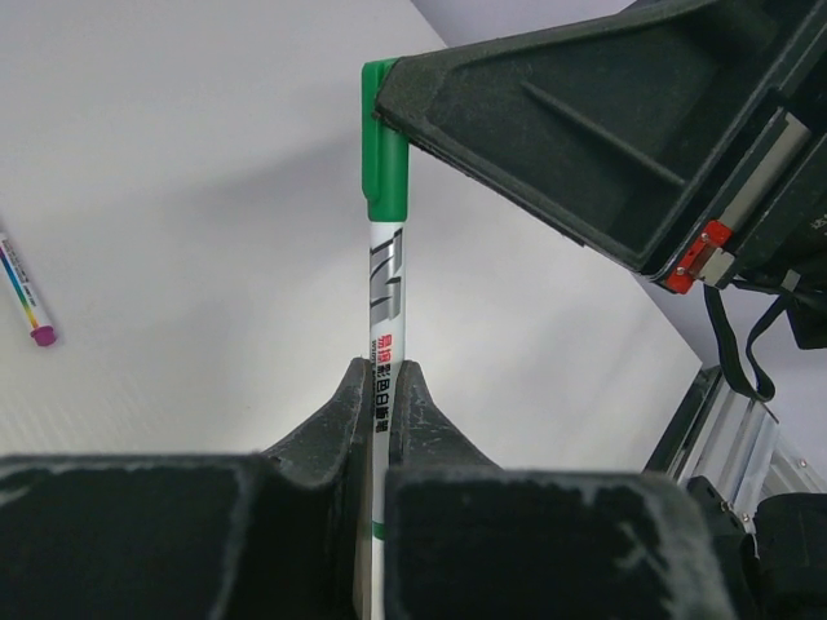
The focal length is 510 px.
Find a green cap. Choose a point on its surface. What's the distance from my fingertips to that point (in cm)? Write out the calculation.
Where the fingertips would meet: at (416, 377), depth ≈ 14.9 cm
Green cap: at (383, 145), depth ≈ 12.3 cm
Ahead = object depth − fingertip depth = 12.3 − 14.9 = -2.6 cm
Right of the fingertips ≈ -0.8 cm
Down from the fingertips ≈ -6.0 cm
Straight-line distance = √(ahead² + right² + down²) = √((-2.6)² + (-0.8)² + (-6.0)²) = 6.6 cm
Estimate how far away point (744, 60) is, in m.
0.122
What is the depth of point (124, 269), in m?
0.310
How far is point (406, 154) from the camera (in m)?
0.127
